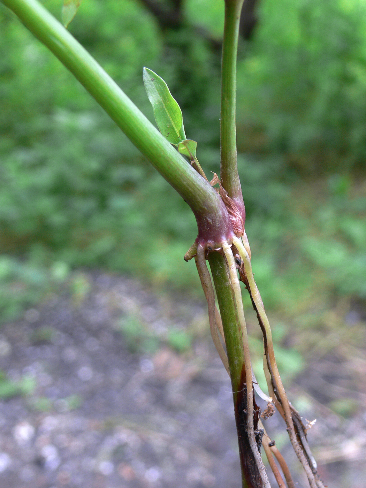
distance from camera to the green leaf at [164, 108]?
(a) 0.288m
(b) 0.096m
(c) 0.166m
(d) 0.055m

c

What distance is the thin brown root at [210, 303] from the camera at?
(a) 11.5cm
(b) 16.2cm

b

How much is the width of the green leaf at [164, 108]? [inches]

0.3in

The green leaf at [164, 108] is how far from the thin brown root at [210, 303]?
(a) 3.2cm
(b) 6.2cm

b

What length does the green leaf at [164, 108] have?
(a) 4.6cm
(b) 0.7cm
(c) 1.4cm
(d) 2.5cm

d

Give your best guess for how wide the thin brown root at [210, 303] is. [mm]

2mm

